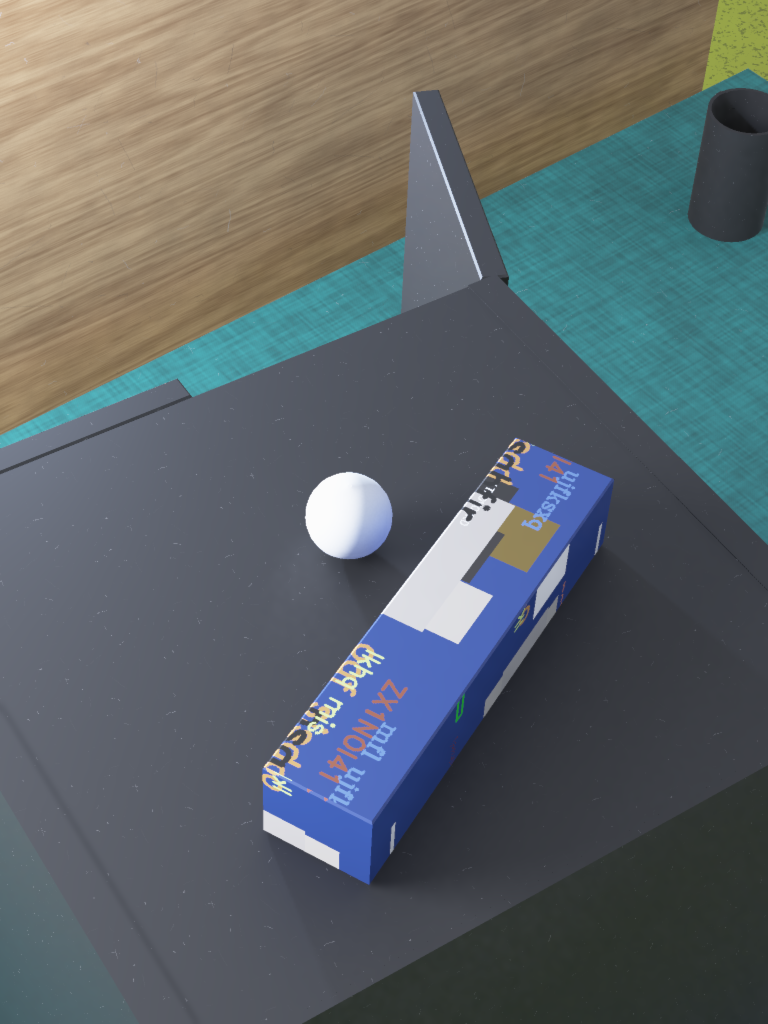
How far is the mug @ (732,167) from where the picture was taken? 165.3 cm
Find the real distance, not the image one, between the box @ (435,661) and the mug @ (732,167). 103.6 cm
For this image, is the camera closer to the surface at (229,376) or not, when compared with the box @ (435,661)? Reply YES or NO. NO
How far is the ball @ (349,516) from where the picture was taken? 77.8 cm
what depth is the surface at (700,981) at 86.2 cm
Report the point-to-point distance between the surface at (75,174) and the ball @ (349,516). 78.8 cm
